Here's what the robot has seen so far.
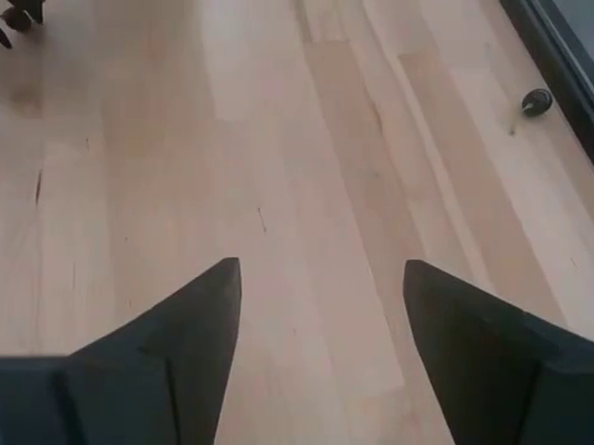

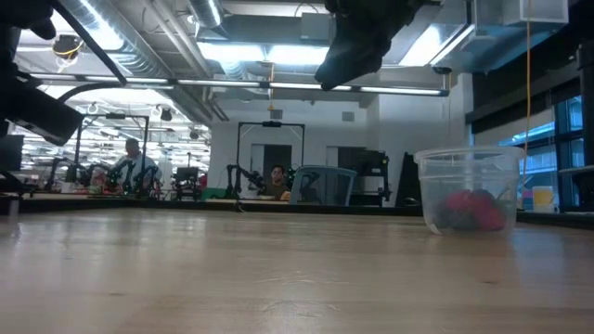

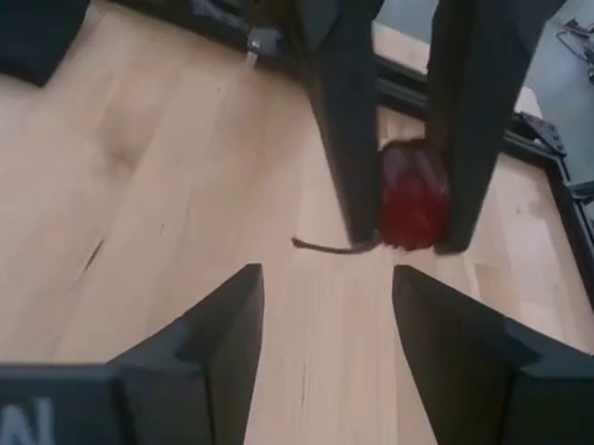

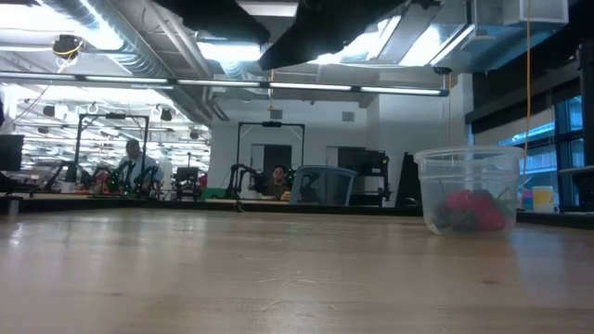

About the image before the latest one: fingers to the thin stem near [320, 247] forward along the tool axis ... 8.6 inches.
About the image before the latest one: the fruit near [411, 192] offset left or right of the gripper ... Right by 0.7 inches.
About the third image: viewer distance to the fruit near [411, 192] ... 3.6 inches.
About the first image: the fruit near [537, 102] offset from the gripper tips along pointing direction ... 11.5 inches.
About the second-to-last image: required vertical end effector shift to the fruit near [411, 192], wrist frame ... Up by 1.2 inches.
